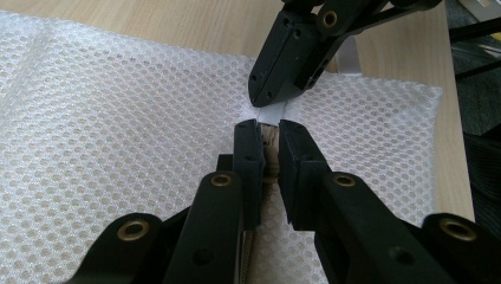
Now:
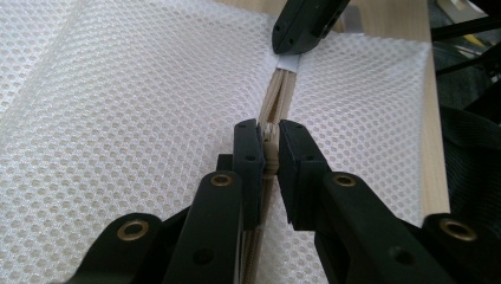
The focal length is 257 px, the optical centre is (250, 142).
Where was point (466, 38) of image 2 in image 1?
[492, 37]
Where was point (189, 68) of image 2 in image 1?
[149, 131]
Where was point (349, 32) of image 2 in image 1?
[344, 72]
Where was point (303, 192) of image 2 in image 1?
on the gripper
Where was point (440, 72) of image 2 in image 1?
[463, 75]
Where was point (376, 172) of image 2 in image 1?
hidden
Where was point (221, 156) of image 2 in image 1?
on the gripper
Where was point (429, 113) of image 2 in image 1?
[446, 169]
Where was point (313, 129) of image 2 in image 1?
hidden
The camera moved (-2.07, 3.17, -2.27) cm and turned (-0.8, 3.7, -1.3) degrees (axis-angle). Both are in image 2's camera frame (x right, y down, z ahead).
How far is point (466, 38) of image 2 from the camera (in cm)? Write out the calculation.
Match in image 1: (492, 37)
Lens distortion: small
Corrected for the turn = (492, 37) rotated by (0.8, -3.7, 1.3) degrees = (466, 44)
Disparity in y = 44 - 38 = 6 px, too small to triangulate
Depth ≈ 101.8 cm
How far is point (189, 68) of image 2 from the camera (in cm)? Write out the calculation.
Match in image 1: (149, 131)
Lens distortion: small
Corrected for the turn = (149, 131) rotated by (0.8, -3.7, 1.3) degrees = (130, 124)
Disparity in x = 130 - 189 = -59 px
Pixels from centre = 130 - 250 = -120 px
Depth = (focal length · move right - pixels from centre · move ahead) / disparity = (257 · (-2.07) - (-120) · (-2.27)) / (-59) = (-531.99 - 272.4) / (-59) = -804.39 / (-59) = 13.6 cm
